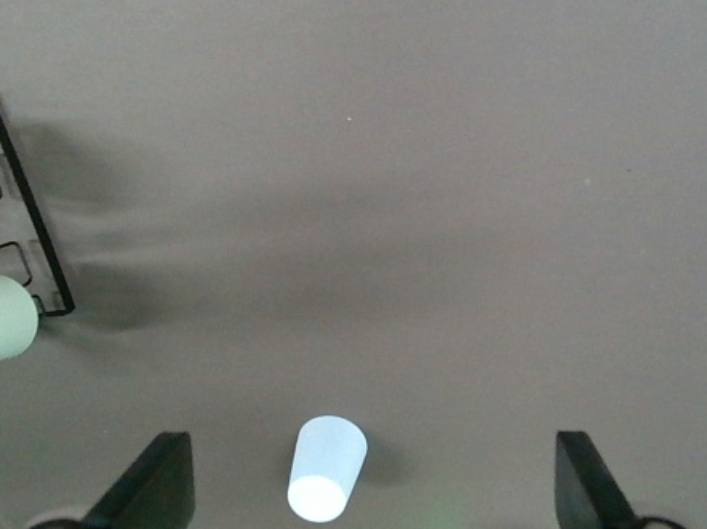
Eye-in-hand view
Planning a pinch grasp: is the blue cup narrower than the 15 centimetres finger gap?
Yes

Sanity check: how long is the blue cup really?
Approximately 10.6 centimetres.

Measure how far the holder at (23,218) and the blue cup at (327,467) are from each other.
approx 38.3 centimetres

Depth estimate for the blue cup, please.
59.1 centimetres from the camera.

